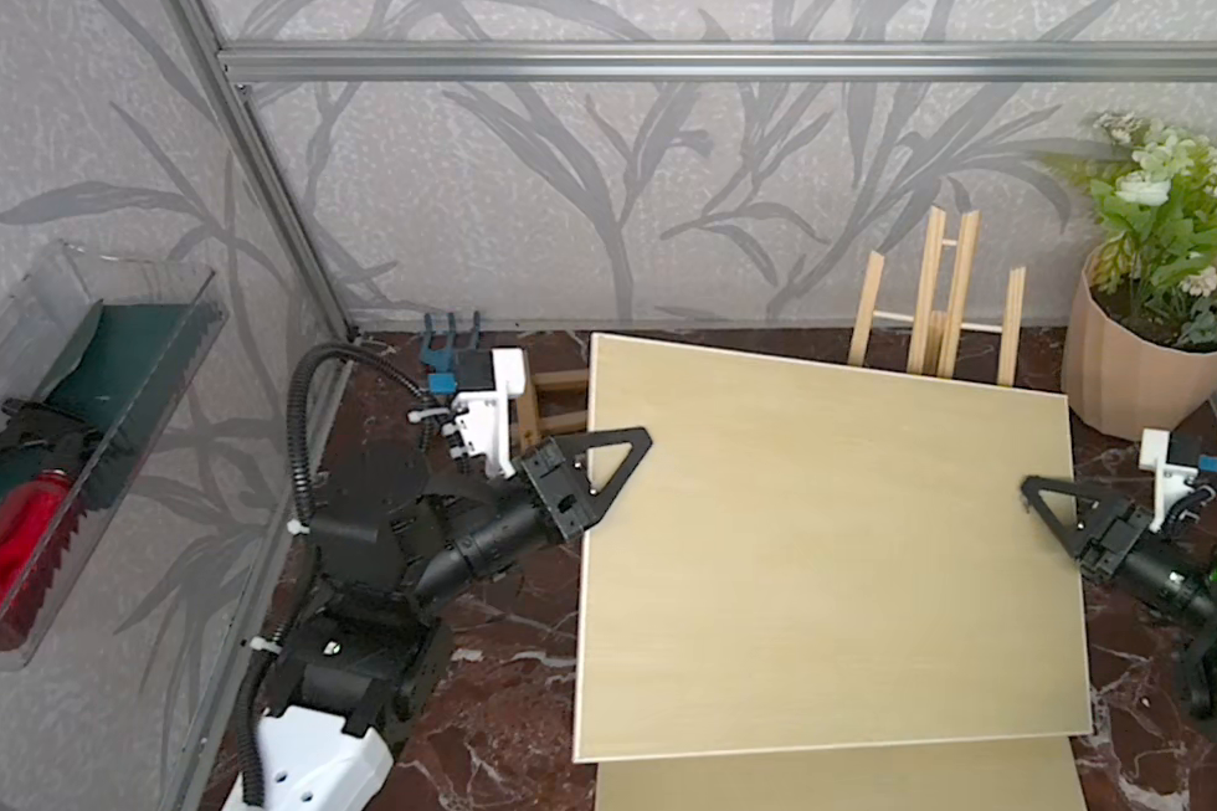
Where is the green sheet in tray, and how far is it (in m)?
(131, 384), 0.685 m
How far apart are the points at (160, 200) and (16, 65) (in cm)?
19.2
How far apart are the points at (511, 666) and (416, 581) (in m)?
0.427
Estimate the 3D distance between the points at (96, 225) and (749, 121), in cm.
64.8
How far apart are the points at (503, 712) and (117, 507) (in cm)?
39.4
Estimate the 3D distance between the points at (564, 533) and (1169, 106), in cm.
85.6
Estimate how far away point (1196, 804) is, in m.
0.841
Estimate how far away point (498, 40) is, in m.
0.962
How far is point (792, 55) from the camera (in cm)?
97.3
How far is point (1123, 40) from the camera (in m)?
0.967
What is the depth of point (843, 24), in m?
0.959
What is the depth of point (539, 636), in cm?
95.0
